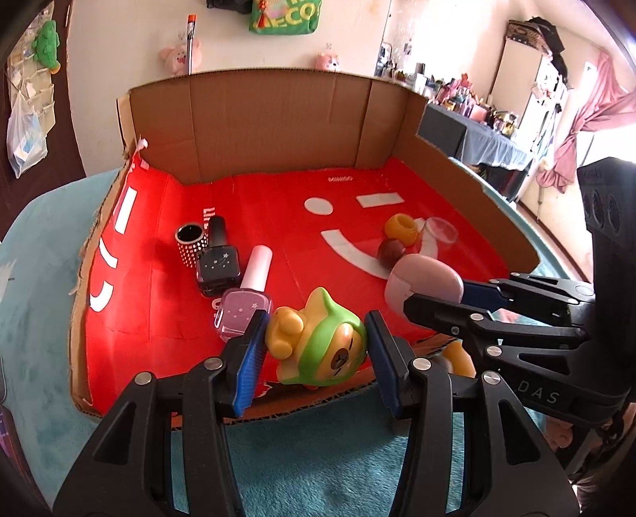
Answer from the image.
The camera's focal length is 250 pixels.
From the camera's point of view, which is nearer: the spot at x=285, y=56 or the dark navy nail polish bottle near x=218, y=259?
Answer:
the dark navy nail polish bottle near x=218, y=259
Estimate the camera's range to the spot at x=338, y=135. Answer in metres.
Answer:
0.295 m
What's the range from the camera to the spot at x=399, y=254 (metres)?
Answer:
0.205 m
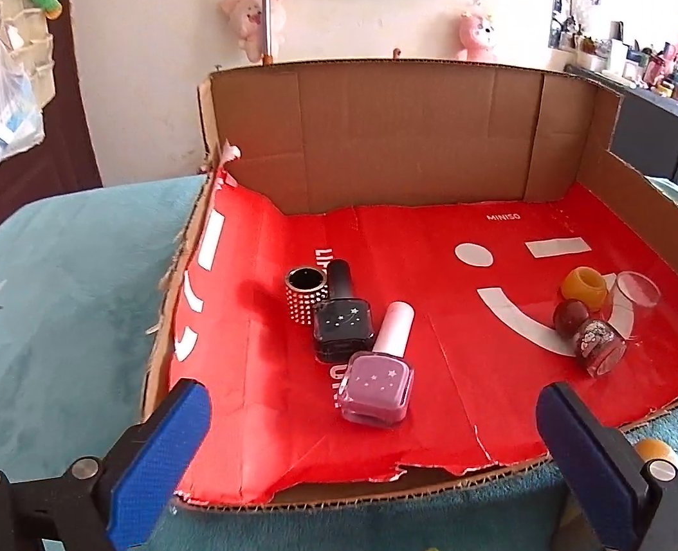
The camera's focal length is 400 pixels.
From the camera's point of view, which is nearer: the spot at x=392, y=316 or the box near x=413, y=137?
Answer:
the spot at x=392, y=316
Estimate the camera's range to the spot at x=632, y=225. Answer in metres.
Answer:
0.284 m
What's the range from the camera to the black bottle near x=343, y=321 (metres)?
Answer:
0.227 m
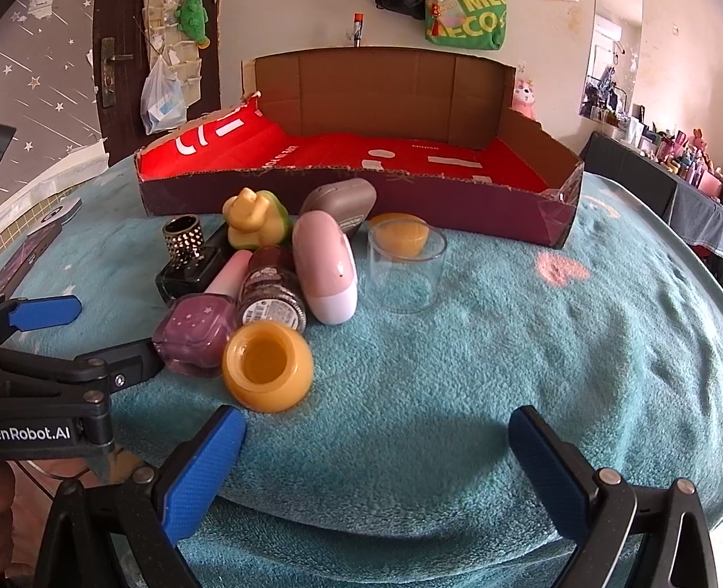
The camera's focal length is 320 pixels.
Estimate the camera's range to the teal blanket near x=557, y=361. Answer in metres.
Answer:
0.129 m
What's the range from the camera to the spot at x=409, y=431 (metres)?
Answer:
0.107 m
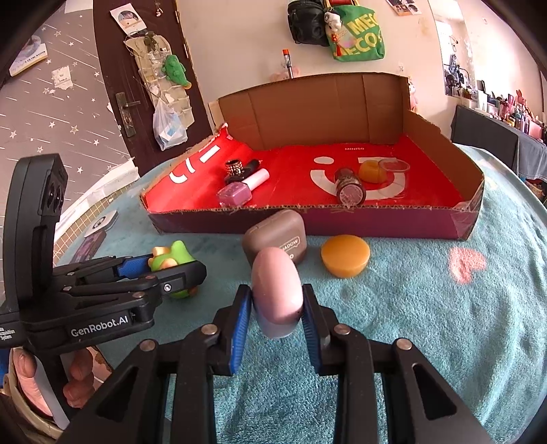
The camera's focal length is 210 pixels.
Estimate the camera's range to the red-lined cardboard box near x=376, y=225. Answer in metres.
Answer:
0.158 m
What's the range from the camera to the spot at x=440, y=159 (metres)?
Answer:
0.171 m
